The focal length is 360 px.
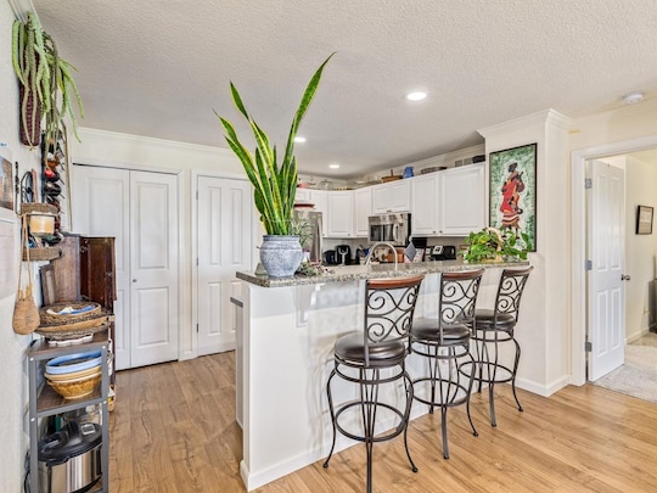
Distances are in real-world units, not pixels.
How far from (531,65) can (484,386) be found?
2.59m

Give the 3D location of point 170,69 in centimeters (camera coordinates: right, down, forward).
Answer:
(-96, -109, 224)

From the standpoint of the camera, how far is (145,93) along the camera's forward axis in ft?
8.56

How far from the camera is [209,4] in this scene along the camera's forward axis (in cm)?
163

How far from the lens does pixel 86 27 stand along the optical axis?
6.03 feet

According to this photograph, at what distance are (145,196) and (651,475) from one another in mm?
4572

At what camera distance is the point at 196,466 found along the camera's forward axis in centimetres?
210

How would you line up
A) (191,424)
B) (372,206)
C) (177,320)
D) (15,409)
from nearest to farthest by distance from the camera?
(15,409)
(191,424)
(177,320)
(372,206)

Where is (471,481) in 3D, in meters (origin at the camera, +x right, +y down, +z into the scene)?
(0.77, 1.27, 1.88)

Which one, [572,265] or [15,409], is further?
[572,265]

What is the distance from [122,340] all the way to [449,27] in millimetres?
3923

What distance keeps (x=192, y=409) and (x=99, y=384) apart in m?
1.10

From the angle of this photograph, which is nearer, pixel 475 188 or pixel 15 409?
pixel 15 409

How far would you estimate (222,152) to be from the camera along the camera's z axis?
4.19 metres

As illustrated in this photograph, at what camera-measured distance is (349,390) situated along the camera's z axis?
7.44ft

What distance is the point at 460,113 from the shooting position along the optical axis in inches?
115

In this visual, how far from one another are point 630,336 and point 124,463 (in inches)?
216

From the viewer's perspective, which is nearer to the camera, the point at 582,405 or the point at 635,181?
the point at 582,405

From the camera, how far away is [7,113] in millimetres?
1498

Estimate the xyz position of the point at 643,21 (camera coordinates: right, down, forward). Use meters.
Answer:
(1.53, -1.09, 1.64)

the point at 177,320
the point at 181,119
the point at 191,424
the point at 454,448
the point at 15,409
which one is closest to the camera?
the point at 15,409

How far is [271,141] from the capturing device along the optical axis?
3.78 metres

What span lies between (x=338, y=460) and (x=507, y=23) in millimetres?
2539
